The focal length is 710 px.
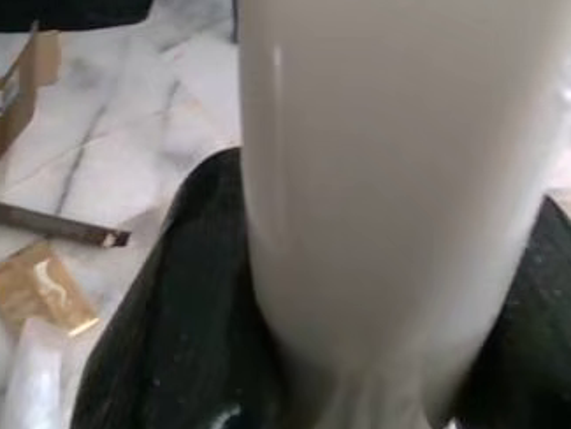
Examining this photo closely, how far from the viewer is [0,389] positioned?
0.794 meters

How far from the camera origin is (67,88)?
106.4cm

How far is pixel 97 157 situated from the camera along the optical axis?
994 millimetres

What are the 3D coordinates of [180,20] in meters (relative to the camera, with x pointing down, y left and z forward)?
(-0.323, 0.176, 1.172)

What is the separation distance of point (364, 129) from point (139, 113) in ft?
3.254

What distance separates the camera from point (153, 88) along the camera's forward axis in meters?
1.077

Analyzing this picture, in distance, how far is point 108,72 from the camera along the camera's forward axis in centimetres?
108.7

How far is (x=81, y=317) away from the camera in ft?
2.775

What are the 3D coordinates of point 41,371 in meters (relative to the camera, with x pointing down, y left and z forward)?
(0.172, 0.267, 0.771)

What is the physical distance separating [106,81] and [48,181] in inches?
7.97

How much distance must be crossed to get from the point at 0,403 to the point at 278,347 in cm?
80.5

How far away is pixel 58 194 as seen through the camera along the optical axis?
0.952 meters

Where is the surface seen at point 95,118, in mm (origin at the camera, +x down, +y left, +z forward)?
(-141, 279, 1034)

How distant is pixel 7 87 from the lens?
3.362 feet

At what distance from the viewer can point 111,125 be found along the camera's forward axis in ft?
3.371
